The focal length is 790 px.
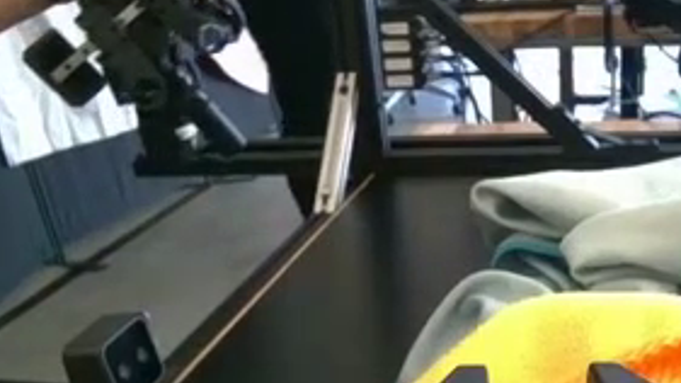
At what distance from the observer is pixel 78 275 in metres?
3.012

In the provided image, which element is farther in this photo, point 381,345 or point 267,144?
point 267,144

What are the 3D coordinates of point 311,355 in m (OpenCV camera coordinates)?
(-0.018, 0.105, 0.513)

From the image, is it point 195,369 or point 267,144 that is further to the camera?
point 267,144

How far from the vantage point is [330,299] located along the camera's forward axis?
589 millimetres

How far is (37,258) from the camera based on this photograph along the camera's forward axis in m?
3.004

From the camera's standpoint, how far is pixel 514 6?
1.987 m

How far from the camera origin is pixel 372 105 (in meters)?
0.832

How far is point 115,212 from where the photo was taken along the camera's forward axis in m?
3.437

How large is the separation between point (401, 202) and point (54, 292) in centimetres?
237.6

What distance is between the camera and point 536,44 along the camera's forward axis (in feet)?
6.297

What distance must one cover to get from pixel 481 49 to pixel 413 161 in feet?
0.457

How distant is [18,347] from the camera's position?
2545 millimetres

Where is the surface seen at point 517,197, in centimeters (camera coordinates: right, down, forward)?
(9.3, 0.3, 40.8)

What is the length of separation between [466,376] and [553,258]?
32.0cm

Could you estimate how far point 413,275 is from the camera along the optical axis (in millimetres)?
610

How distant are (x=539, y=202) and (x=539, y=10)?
164.4cm

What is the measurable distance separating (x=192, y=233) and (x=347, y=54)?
2.536 metres

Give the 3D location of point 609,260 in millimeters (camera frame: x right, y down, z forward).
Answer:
(120, 30, 339)

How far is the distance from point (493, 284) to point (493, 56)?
1.478 ft
